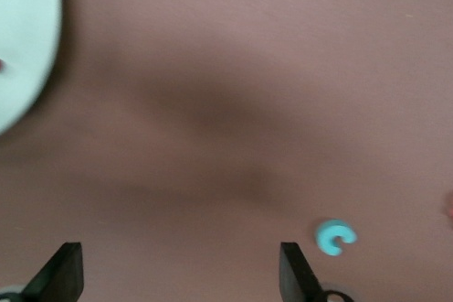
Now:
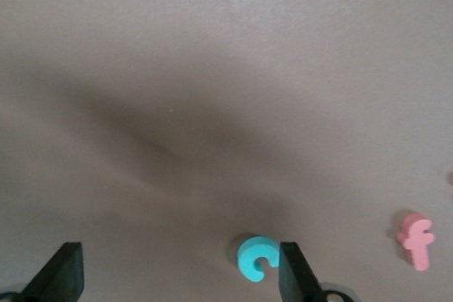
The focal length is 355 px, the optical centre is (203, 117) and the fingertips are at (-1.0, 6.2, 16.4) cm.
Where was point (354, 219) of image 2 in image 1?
[412, 200]
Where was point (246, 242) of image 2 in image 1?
[323, 224]
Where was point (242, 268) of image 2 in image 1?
[321, 244]
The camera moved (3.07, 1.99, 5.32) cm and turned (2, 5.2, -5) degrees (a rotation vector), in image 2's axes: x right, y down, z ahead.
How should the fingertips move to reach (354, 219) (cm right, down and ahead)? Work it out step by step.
Same point in image 1: (412, 200)
Lens distortion: small, but the parallax is too slight for a reliable depth
Depth ≈ 20.1 cm
Right of the camera = (x − centre x) × depth / focal length = (354 − 203) × 20.1 / 355 = 8.5 cm
Down from the camera = (y − centre y) × depth / focal length = (219 − 117) × 20.1 / 355 = 5.8 cm
Offset = (right, down, depth) − fingertips = (8.5, 5.8, 20.1) − (-1.0, 6.2, 16.4) = (9.5, -0.4, 3.7) cm
Would the fingertips close on that exact spot? no
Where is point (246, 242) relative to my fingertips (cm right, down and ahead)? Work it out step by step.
Same point in image 1: (323, 224)
Lens distortion: small
With the camera's turn undone = (323, 224) rotated by (-2, -5.2, 5) degrees = (279, 243)
Parallax in x = 279 − 246 = 33 px
Pixels from centre = 279 − 203 = 76 px
Depth = (focal length × move right − pixels from centre × move ahead) / parallax = (355 × 3.07 − 76 × 5.32) / 33 = (1089.85 − 404.32) / 33 = 685.53 / 33 = 20.8 cm
Right of the camera = (x − centre x) × depth / focal length = (246 − 203) × 20.8 / 355 = 2.5 cm
Down from the camera = (y − centre y) × depth / focal length = (242 − 117) × 20.8 / 355 = 7.3 cm
Offset = (right, down, depth) − fingertips = (2.5, 7.3, 20.8) − (-1.0, 6.2, 16.4) = (3.5, 1.1, 4.4) cm
Would the fingertips close on that exact spot? no
